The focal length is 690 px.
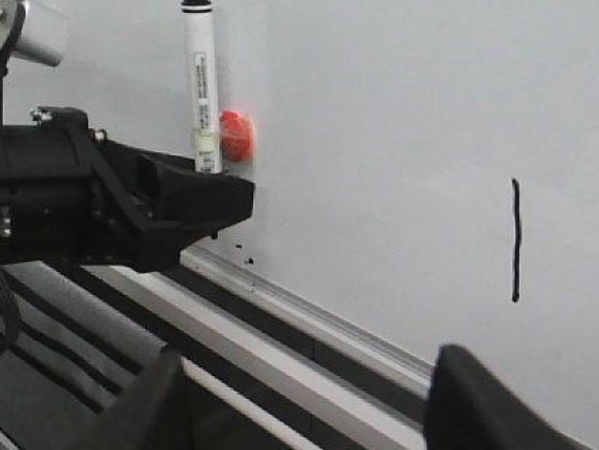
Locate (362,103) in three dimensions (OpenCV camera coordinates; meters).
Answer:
(0.029, -0.057, 0.323)

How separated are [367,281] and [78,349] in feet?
1.210

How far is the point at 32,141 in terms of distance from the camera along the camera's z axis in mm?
301

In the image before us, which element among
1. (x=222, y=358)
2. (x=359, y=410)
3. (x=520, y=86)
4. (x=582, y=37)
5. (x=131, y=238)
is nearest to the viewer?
(x=582, y=37)

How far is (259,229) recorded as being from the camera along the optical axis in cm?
40.3

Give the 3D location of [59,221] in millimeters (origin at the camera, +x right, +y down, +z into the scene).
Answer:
(-104, -2, 306)

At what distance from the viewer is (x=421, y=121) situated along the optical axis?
30.4cm

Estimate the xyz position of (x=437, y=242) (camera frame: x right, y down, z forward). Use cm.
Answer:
(6.3, 0.8, 31.9)

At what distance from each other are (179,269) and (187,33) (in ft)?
0.552

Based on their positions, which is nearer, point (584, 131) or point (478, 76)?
point (584, 131)

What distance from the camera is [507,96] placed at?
27.4 centimetres

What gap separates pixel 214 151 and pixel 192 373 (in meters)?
0.204

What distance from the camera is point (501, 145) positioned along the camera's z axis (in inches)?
11.10

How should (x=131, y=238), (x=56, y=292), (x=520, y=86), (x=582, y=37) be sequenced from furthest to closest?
(x=56, y=292) > (x=131, y=238) > (x=520, y=86) > (x=582, y=37)

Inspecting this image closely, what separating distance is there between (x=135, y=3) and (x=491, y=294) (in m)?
0.265

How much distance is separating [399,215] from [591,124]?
0.101 meters

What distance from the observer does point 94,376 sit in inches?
24.44

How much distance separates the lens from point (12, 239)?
29.9cm

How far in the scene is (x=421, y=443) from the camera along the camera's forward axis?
0.373 m

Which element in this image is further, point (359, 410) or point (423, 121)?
point (359, 410)

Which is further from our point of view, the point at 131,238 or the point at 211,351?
the point at 211,351

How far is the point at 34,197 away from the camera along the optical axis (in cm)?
29.6

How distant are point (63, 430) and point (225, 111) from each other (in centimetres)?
50.1
